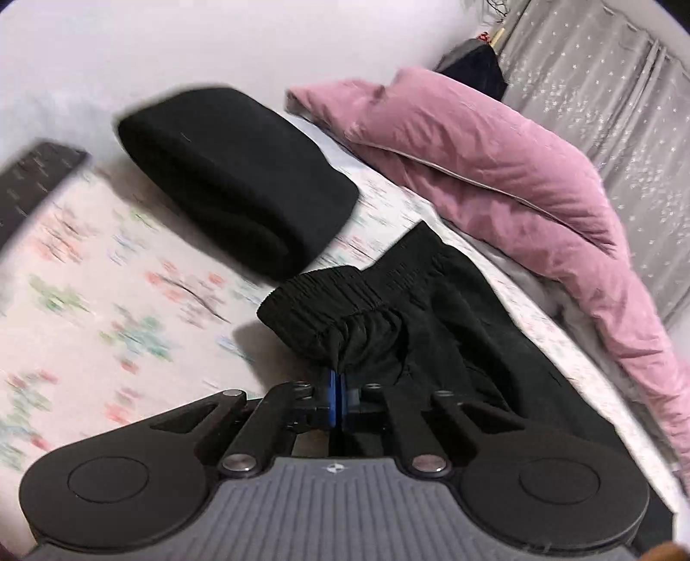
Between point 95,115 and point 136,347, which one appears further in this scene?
point 95,115

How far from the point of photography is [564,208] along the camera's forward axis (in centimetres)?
53.0

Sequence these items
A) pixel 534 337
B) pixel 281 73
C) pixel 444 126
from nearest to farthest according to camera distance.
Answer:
pixel 534 337
pixel 444 126
pixel 281 73

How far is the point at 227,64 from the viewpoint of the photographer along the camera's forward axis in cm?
88.3

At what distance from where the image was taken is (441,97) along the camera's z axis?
1.937 ft

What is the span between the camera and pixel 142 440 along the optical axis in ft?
0.198

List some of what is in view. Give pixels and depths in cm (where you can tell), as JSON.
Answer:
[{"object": "folded black garment", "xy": [233, 172], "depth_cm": 21.7}, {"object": "gathered elastic waistband", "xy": [345, 314], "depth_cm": 18.0}, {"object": "grey starred curtain", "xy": [625, 86]}]

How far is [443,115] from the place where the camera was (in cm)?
57.2

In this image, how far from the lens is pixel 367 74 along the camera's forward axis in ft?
4.617

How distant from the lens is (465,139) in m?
0.562

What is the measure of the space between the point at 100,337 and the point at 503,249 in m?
0.656

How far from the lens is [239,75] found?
96.0 centimetres

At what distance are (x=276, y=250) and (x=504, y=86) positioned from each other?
95.11 inches

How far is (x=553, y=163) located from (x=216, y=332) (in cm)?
72.0

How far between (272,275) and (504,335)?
235 millimetres

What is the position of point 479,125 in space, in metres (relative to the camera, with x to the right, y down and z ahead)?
(0.304, -0.358, 0.560)

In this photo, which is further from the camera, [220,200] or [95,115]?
[95,115]

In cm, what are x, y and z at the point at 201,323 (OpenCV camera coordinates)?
(-8.1, 1.7, 18.1)
